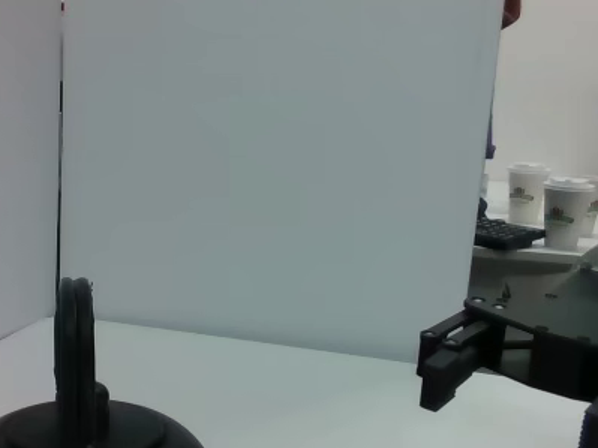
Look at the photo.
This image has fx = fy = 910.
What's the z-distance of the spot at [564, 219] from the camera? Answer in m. 1.856
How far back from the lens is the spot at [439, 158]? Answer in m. 0.833
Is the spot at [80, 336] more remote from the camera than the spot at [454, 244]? Nope.
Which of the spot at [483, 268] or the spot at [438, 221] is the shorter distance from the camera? spot at [438, 221]
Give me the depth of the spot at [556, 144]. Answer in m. 2.084
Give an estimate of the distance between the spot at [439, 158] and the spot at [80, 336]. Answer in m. 0.514
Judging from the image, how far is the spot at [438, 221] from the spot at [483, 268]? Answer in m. 0.955
